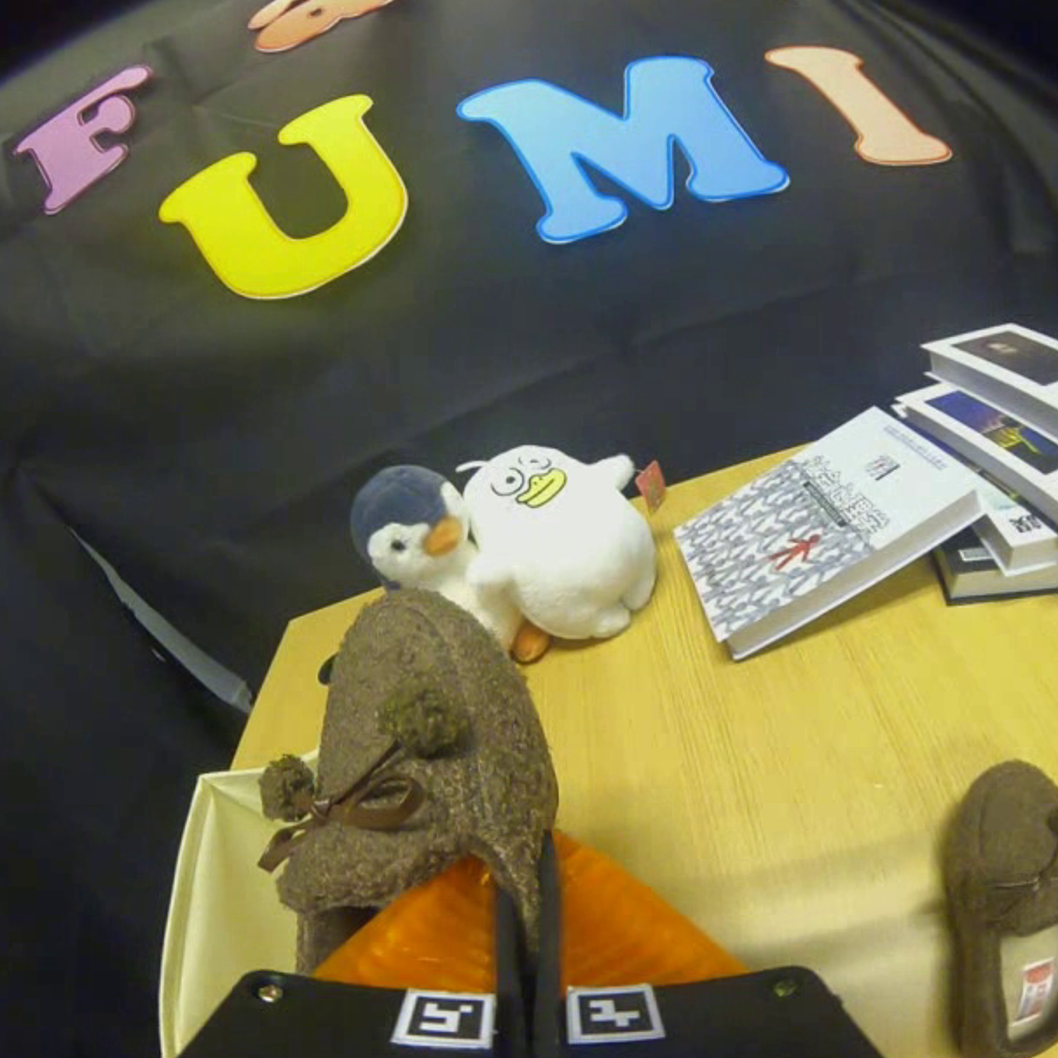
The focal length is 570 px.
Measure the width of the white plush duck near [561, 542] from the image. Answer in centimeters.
I'd estimate 15.1 centimeters.
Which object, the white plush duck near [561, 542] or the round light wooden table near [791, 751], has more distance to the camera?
Probably the white plush duck.
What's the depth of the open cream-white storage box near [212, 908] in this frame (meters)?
0.254 meters from the camera.
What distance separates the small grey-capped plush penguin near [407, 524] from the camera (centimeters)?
The depth is 43.7 centimeters.
